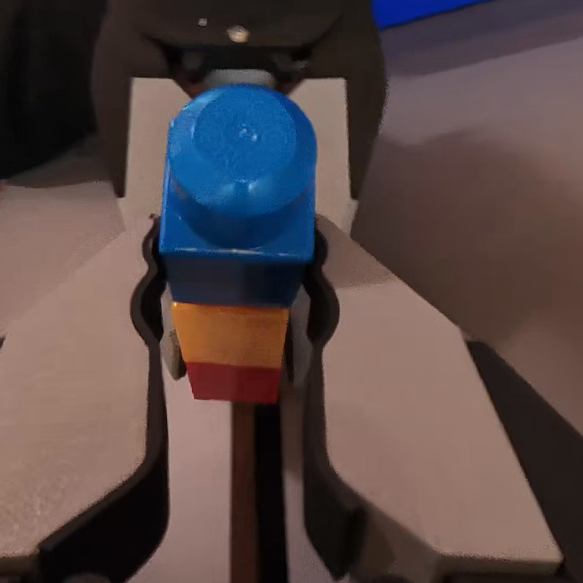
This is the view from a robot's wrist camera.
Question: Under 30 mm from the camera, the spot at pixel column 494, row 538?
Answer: no

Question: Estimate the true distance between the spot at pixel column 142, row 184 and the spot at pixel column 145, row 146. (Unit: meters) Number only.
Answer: 0.013

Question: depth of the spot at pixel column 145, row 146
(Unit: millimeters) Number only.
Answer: 188

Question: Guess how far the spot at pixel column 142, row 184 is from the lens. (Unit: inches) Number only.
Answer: 7.4

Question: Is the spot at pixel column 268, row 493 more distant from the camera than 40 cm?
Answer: no

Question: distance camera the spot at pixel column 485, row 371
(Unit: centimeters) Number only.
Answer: 9.1

